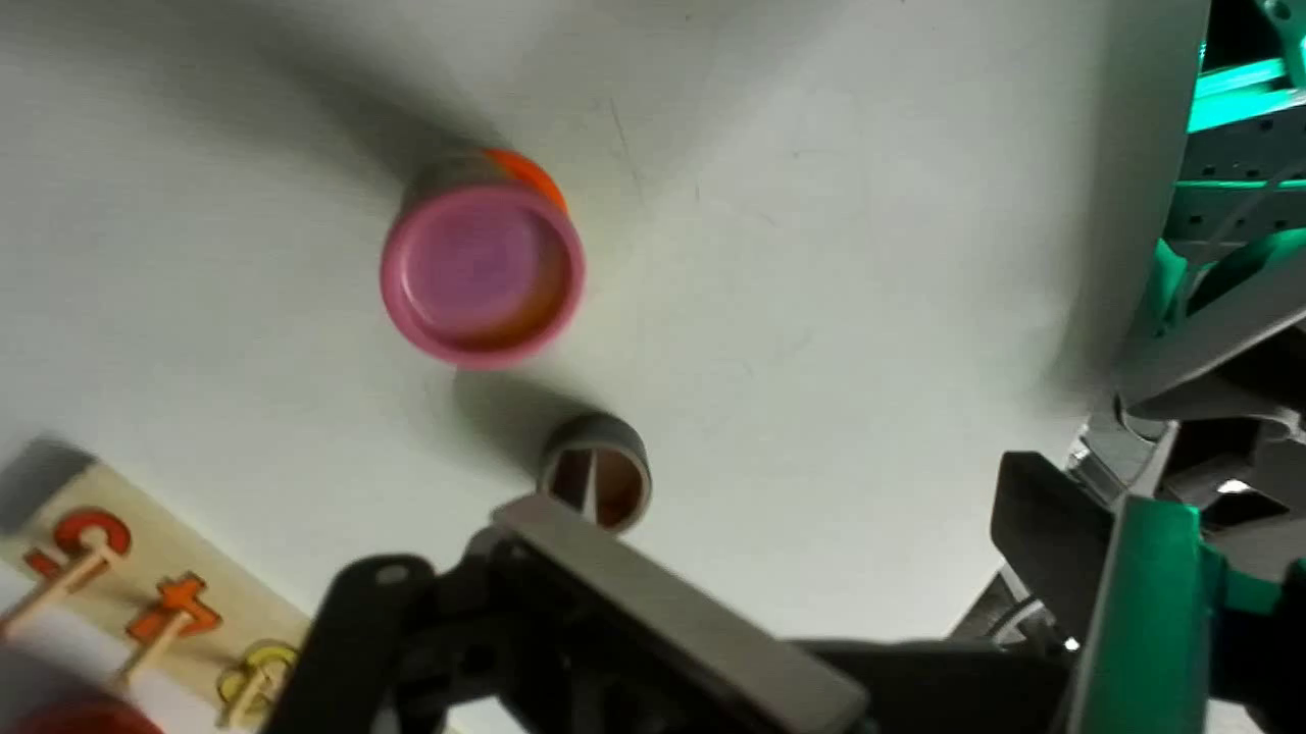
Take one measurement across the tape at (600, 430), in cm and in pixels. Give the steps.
True span ≈ 4.7 cm
Edge pixels: (549, 437), (650, 494)
Apparent span = √((650 - 549)² + (494 - 437)²) = 116 px
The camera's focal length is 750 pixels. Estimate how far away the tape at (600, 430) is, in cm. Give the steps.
Depth = focal length · true span / apparent span = 750 · 4.7 / 116 = 30.4 cm
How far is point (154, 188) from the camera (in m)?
0.27
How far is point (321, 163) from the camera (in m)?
0.27
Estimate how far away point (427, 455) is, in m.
0.31
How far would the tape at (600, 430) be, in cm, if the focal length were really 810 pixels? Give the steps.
Depth = focal length · true span / apparent span = 810 · 4.7 / 116 = 32.8 cm
